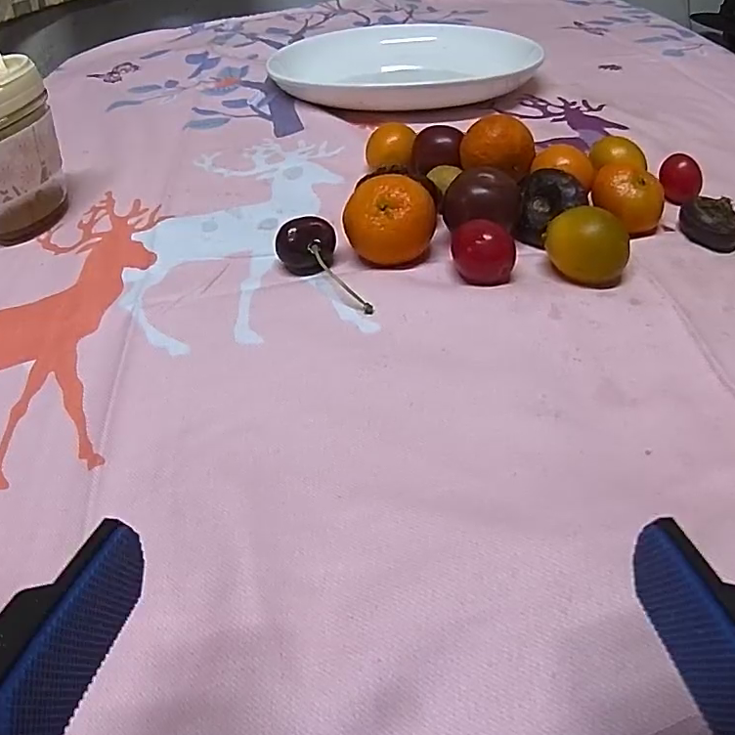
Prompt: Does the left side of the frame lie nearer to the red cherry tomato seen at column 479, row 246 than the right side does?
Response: no

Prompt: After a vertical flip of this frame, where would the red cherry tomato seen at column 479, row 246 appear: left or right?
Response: right

